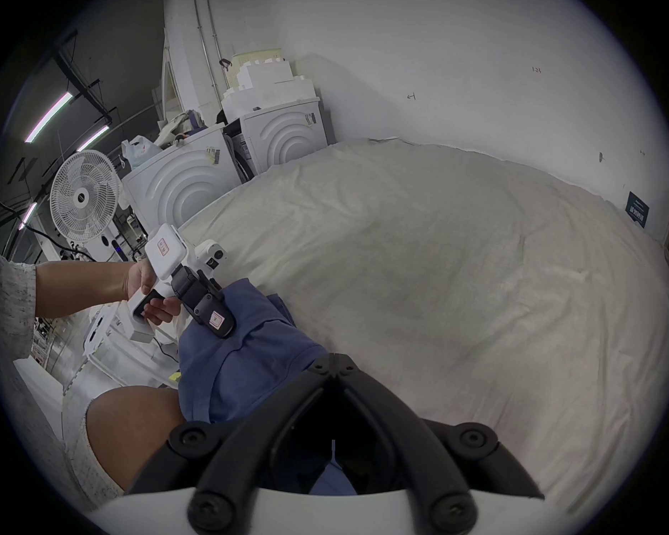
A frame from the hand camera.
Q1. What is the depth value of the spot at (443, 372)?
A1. Approx. 16 cm.

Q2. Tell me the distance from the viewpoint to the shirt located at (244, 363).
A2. Approx. 18 cm.

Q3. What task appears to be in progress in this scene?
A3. A person appears to be handling or folding a blue piece of fabric with hand-held grippers.

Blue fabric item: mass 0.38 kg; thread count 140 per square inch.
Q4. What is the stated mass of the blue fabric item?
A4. The stated mass of the blue fabric item is 0.38 kg.

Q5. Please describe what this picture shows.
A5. A wide-angle view from a gripper shows a large surface covered with a pale, wrinkled cloth, a folded blue fabric item at its edge, a person's hand holding a white and black device, and a fan and white appliances in the background.

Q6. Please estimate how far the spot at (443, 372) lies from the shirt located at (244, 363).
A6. Approx. 20 cm.

